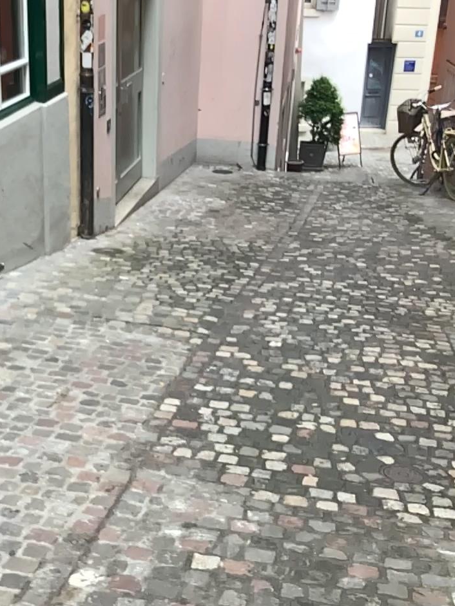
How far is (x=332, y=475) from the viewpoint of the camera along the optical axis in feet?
12.9

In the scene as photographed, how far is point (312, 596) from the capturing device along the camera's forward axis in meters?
3.05

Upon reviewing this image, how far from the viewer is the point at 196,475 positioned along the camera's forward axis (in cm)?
381

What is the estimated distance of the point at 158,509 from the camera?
351 centimetres

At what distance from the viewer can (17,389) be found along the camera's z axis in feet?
14.5

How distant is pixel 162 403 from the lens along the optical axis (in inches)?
174

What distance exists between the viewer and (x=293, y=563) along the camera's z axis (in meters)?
3.25
